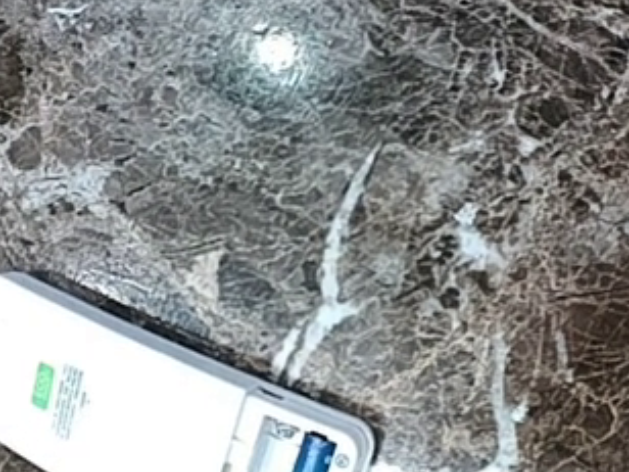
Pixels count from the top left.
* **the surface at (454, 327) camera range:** 184mm
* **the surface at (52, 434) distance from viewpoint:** 203mm
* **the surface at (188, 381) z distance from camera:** 190mm
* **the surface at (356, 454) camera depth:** 178mm
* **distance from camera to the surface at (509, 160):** 181mm
